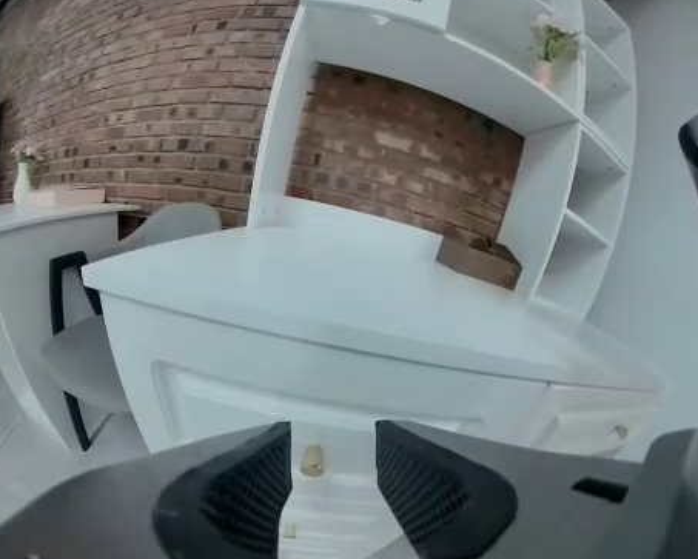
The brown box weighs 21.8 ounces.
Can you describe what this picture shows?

A gripper's dark fingers point towards a white cabinet with open shelves and a brown box on its top, with a brick wall behind and a grey chair to the left.

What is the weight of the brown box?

21.8 ounces

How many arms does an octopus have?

Eight

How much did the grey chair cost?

Can't tell from the photo.

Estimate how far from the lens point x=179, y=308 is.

That's 13.1 cm.

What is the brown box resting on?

The brown box is resting on the white countertop.

